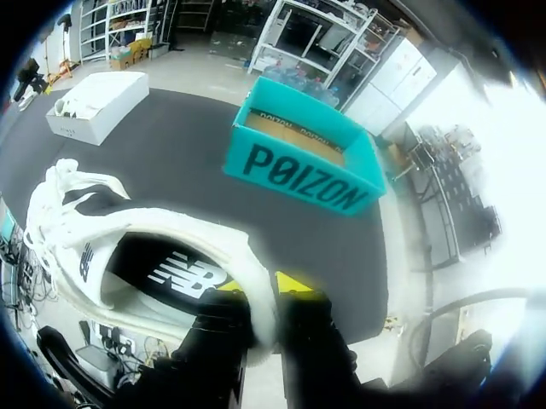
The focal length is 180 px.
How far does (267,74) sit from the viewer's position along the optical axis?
1789 millimetres

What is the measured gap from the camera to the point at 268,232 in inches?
16.29

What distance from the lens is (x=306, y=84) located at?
6.258 ft

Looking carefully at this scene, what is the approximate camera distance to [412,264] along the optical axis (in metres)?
1.679

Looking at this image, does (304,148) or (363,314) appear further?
(304,148)

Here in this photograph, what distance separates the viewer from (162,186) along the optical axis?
36.9cm

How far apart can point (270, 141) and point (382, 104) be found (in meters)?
2.983

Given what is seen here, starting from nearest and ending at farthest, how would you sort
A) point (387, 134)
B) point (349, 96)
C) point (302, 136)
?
point (302, 136) → point (349, 96) → point (387, 134)

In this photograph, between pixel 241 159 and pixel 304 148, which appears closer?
pixel 241 159

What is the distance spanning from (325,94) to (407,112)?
1554mm

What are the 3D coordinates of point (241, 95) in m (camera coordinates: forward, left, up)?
(1.898, 0.319, 1.378)

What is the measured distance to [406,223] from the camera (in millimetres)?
1953

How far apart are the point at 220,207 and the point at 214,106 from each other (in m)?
0.392

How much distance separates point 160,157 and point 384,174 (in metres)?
2.725

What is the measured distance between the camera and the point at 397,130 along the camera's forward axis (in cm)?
234.4

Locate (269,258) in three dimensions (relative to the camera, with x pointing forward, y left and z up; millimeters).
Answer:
(387, -5, -115)

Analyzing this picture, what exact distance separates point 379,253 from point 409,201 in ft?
8.465

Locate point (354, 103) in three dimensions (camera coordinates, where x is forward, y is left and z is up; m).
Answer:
(2.268, -1.388, 1.639)

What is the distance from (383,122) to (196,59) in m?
3.380

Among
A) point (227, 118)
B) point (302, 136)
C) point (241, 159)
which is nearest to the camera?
point (241, 159)

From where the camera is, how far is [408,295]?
4.767 feet

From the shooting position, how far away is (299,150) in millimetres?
335

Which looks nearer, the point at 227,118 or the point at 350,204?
the point at 350,204
